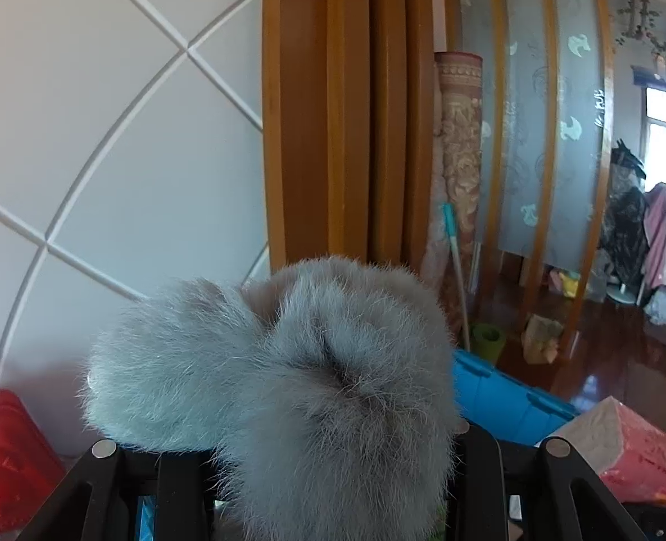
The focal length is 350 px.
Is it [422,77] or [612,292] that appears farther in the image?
[612,292]

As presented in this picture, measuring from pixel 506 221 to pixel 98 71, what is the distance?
1425mm

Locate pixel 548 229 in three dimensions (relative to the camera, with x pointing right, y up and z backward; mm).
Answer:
(845, 160, -1167)

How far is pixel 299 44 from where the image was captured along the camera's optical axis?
1.821ft

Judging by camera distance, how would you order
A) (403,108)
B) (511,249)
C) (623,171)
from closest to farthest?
1. (403,108)
2. (511,249)
3. (623,171)

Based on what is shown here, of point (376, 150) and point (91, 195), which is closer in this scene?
point (91, 195)

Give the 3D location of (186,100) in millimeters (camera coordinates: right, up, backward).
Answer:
(-274, 318, -553)

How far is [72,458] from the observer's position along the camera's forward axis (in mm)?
514

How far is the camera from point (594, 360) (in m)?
1.893

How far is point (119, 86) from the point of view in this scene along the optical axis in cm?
45.1

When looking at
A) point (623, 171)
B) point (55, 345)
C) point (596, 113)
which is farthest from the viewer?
point (623, 171)

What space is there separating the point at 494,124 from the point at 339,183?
2.792ft

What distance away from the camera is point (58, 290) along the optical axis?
0.469m

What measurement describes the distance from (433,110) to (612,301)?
3140mm

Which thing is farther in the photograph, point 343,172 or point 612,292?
point 612,292

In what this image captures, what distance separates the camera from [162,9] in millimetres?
442

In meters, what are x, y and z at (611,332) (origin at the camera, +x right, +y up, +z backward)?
(2.312, -0.520, -2.158)

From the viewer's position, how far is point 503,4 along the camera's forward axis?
0.950 metres

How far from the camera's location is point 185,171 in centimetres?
59.8

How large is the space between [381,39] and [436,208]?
542 mm

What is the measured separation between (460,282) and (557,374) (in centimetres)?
59.5

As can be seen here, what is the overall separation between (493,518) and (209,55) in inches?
28.90

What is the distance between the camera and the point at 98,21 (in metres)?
0.371
